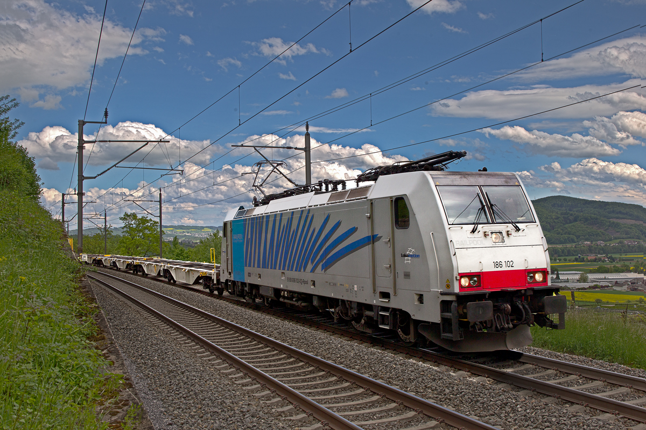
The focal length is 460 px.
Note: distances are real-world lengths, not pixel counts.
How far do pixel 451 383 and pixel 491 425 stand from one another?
1.39 m

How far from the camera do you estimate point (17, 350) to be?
5113 mm

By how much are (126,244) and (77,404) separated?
65619 mm

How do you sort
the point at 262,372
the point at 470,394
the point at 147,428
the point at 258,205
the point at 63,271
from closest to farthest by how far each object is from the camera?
1. the point at 147,428
2. the point at 470,394
3. the point at 262,372
4. the point at 63,271
5. the point at 258,205

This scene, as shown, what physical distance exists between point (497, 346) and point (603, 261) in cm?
1541

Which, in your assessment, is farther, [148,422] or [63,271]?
[63,271]

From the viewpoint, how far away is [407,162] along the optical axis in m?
9.74

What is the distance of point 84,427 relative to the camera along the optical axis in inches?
169

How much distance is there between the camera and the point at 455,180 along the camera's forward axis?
8.47m

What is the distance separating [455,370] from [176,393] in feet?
14.6

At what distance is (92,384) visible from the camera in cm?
570

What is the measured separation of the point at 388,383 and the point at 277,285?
26.5 ft

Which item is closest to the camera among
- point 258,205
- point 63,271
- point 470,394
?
point 470,394

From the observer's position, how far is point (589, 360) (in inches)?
308

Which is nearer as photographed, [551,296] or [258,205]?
[551,296]

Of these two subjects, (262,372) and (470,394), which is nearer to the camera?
(470,394)

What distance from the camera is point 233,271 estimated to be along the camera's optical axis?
61.6 feet

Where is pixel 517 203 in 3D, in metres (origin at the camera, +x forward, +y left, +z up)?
(8.72, -3.70, 0.21)

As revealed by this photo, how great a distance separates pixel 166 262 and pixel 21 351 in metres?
29.9

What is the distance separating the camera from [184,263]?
104 feet

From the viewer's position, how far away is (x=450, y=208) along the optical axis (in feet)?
26.6

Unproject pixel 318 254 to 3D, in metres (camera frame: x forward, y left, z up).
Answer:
(12.05, 0.11, -1.04)

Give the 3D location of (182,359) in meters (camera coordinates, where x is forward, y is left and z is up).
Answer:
(8.90, 2.73, -2.82)
